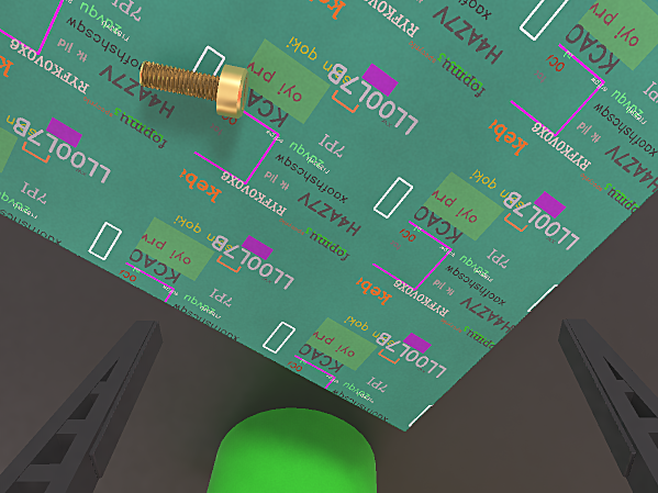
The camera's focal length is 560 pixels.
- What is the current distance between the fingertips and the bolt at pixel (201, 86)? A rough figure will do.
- 64 mm
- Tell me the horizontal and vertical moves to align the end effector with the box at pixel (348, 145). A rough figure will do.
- 3 mm left, then 28 mm up
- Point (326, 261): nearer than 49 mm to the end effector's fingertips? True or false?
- true
